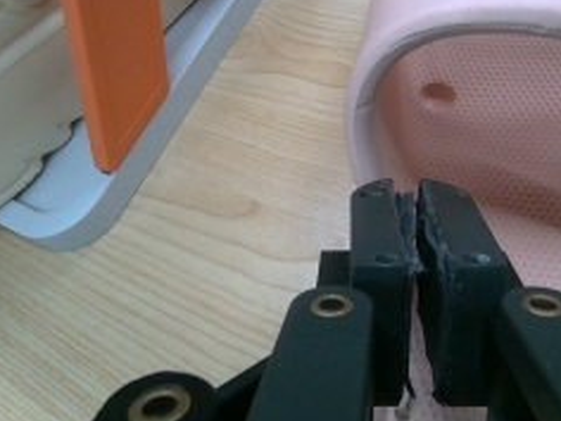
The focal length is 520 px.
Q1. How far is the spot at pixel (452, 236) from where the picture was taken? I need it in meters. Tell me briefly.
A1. Roughly 0.081 m.

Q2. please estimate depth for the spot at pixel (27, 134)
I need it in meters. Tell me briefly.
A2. The spot at pixel (27, 134) sits about 0.189 m away.

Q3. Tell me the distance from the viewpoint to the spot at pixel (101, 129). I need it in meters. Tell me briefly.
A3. 0.178 m.

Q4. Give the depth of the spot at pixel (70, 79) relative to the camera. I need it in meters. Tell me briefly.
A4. Around 0.191 m.

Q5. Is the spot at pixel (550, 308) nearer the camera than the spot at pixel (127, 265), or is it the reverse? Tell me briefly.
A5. Looks like the spot at pixel (550, 308).

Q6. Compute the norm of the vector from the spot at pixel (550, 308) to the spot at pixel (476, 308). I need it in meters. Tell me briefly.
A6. About 0.010 m, straight-line.

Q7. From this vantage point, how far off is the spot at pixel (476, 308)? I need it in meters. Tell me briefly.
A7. It's 0.073 m away.

